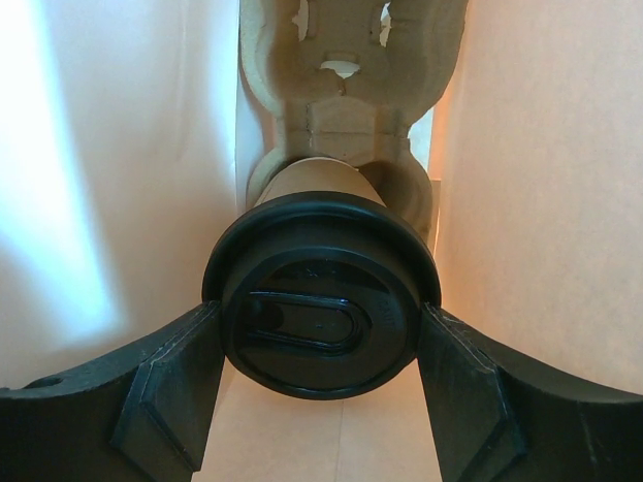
Is the spot at column 192, row 312 more distant from the camera than 23cm? Write 1 for yes and 0 for no.

0

The spot at column 358, row 142 is how far from the camera? Tell me briefly.

Looking through the camera, the spot at column 358, row 142 is about 23.9cm away.

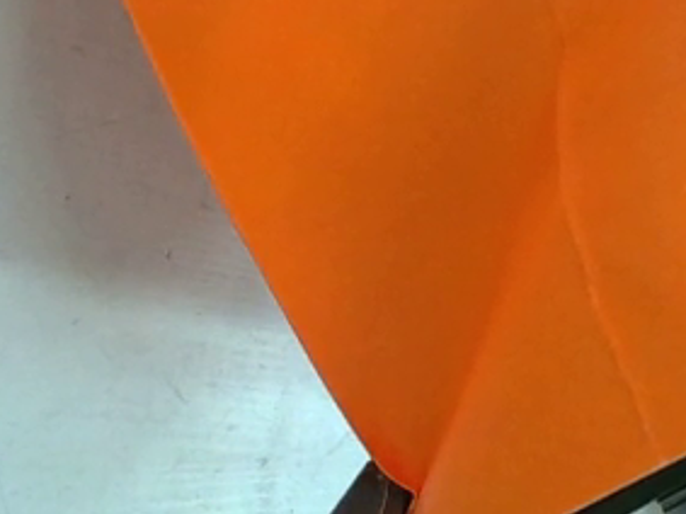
Is the spot at column 350, row 459 more distant from the camera than 20cm? Write 1 for yes and 0 for no.

1

The spot at column 401, row 49 is how far from the camera? Tell me briefly.

Looking through the camera, the spot at column 401, row 49 is about 13.6cm away.

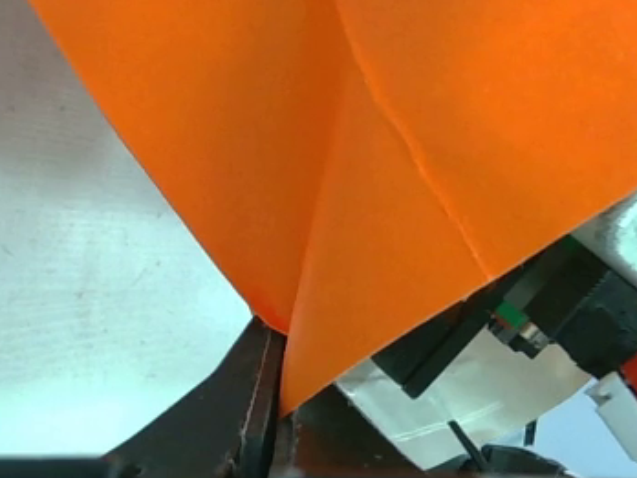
Is the spot at column 286, row 121 more distant from the camera than 30cm? Write 1 for yes and 0 for no.

0

The spot at column 26, row 370 is how far from the camera? Tell me briefly.

Looking through the camera, the spot at column 26, row 370 is about 32.9cm away.

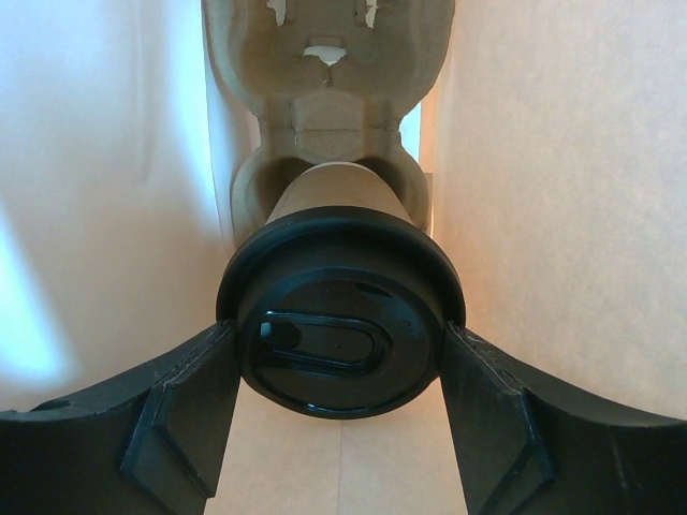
Is the spot at column 639, row 476 more distant from the camera than 8cm? Write 1 for yes and 0 for no.

0

The spot at column 440, row 293 is how far from the camera? Tell me briefly.

Looking through the camera, the spot at column 440, row 293 is about 14.0cm away.

